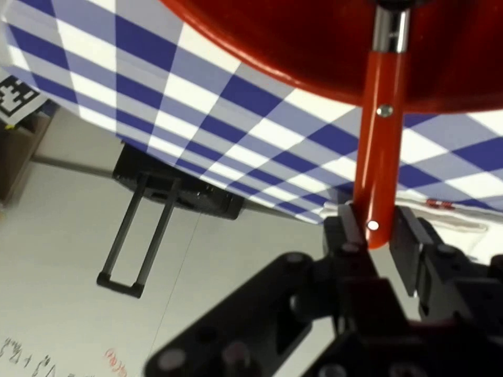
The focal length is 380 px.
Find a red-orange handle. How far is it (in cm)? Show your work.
Pixel: (380, 141)
Edge pixels: (358, 147), (399, 151)
Apparent size = sqrt((399 - 358)^2 + (151 - 147)^2) = 41 px
Physical size ≈ 1.6 cm
Depth = focal length * physical size / apparent size = 380 * 1.6 / 41 = 14.8 cm
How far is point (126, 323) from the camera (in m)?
1.43
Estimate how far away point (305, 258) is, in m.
0.12
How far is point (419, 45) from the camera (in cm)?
16.0
